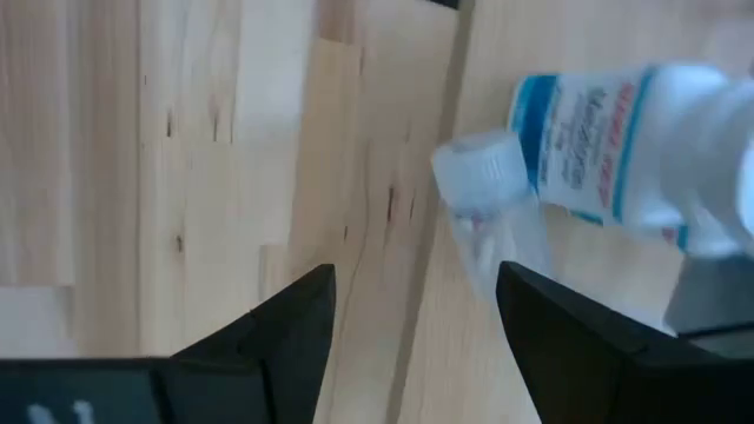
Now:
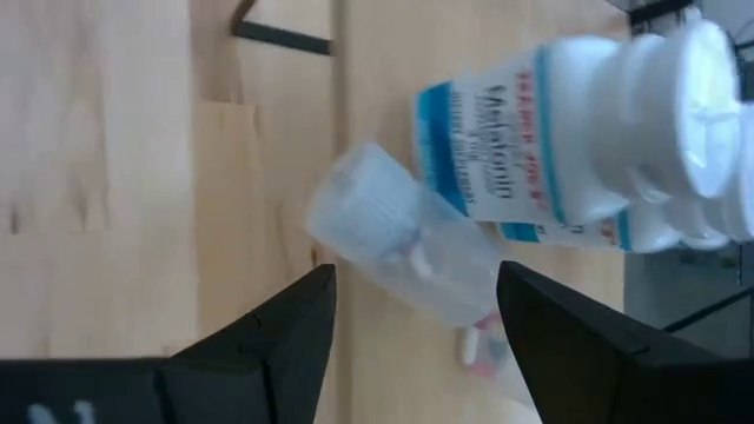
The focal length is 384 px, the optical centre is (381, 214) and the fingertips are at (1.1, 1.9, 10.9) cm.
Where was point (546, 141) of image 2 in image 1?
[625, 150]
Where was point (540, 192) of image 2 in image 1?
[606, 190]
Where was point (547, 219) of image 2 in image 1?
[605, 214]
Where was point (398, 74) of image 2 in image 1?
[515, 57]
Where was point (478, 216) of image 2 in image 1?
[546, 197]
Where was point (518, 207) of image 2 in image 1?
[583, 198]
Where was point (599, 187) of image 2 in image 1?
[657, 200]
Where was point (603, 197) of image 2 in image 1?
[660, 209]
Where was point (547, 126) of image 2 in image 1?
[631, 138]
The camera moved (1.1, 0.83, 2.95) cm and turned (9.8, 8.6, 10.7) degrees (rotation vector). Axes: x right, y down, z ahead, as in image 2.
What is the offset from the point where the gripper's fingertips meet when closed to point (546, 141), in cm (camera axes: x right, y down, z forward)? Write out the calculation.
In image 1: (625, 150)
Lens distortion: small
With the camera's turn undone = (625, 150) rotated by (-9.8, -8.6, -10.7) degrees = (538, 183)
Disparity in y = 183 − 141 = 42 px
Pixels from centre = 183 − 214 = -31 px
Depth = (focal length × move down − pixels from centre × move ahead) ÷ disparity = (384 × 0.83 − (-31) × 2.95) ÷ 42 = (318.72 − (-91.45)) ÷ 42 = 410.17 ÷ 42 = 9.8 cm
Right of the camera = (x − centre x) × depth ÷ focal length = (546 − 381) × 9.8 ÷ 384 = 4.2 cm
Down from the camera = (y − centre y) × depth ÷ focal length = (141 − 214) × 9.8 ÷ 384 = -1.9 cm
Offset = (right, down, depth) − fingertips = (4.2, -1.9, 9.8) − (1.1, 1.9, 10.9) = (3.1, -3.8, -1.1) cm
Between the fingers? no
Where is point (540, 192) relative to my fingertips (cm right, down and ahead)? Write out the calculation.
In image 1: (606, 190)
Lens distortion: small
With the camera's turn undone = (606, 190) rotated by (-9.8, -8.6, -10.7) degrees = (532, 222)
Disparity in y = 222 − 192 = 30 px
Pixels from centre = 222 − 214 = 8 px
Depth = (focal length × move down − pixels from centre × move ahead) ÷ disparity = (384 × 0.83 − 8 × 2.95) ÷ 30 = (318.72 − 23.6) ÷ 30 = 295.12 ÷ 30 = 9.8 cm
Right of the camera = (x − centre x) × depth ÷ focal length = (540 − 381) × 9.8 ÷ 384 = 4.1 cm
Down from the camera = (y − centre y) × depth ÷ focal length = (192 − 214) × 9.8 ÷ 384 = -0.6 cm
Offset = (right, down, depth) − fingertips = (4.1, -0.6, 9.8) − (1.1, 1.9, 10.9) = (3.0, -2.5, -1.1) cm
Between the fingers? no
